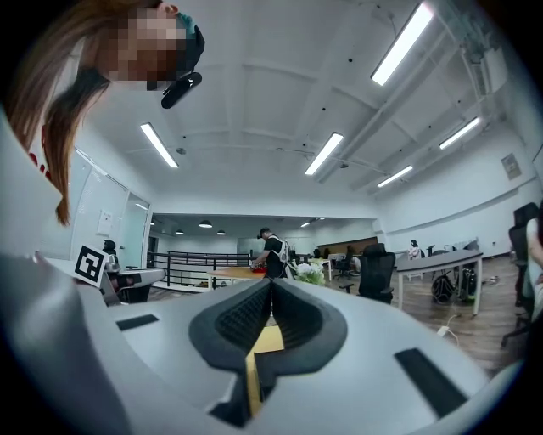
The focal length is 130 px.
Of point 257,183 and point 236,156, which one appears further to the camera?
point 257,183

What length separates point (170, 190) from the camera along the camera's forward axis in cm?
317.6

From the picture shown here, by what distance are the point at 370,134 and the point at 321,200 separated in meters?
2.299

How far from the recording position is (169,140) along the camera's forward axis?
228.9 cm

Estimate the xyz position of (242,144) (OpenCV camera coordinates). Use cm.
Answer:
(-72.0, -173.1, 279.1)

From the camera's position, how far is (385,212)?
3.805 m

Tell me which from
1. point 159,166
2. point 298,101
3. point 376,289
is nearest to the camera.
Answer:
point 376,289

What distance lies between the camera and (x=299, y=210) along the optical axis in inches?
144.87

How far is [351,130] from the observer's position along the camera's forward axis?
2.240 meters

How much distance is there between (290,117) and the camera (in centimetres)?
218.4

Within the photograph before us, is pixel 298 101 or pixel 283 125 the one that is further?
pixel 283 125

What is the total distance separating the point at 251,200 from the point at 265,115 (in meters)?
2.104

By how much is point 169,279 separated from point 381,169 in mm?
6758

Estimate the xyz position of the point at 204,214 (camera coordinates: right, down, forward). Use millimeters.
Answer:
(-1812, -48, 3215)

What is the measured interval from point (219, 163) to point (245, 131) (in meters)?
1.353

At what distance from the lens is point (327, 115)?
2.038 metres

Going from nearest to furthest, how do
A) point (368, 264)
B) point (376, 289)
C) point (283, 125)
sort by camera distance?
point (376, 289) → point (368, 264) → point (283, 125)

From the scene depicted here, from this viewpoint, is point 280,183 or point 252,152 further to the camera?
point 280,183

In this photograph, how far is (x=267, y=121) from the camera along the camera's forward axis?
7.486 feet

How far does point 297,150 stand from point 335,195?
2556 millimetres

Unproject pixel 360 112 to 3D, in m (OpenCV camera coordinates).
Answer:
(1.712, -2.023, 1.794)

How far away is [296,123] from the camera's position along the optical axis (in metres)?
2.317

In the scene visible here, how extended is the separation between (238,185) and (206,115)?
1.963 m
